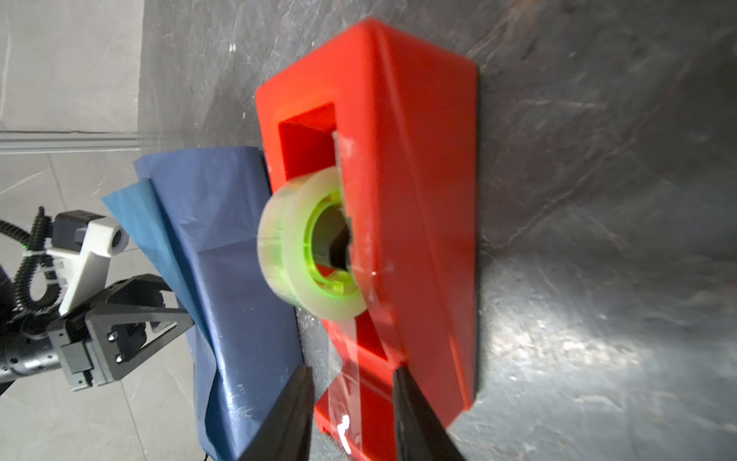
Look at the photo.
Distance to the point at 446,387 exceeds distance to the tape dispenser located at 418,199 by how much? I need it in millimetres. 28 millimeters
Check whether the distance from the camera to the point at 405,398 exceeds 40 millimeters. yes
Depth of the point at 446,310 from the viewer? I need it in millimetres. 104 millimeters
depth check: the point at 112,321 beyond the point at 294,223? yes
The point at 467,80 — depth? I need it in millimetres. 93 millimeters
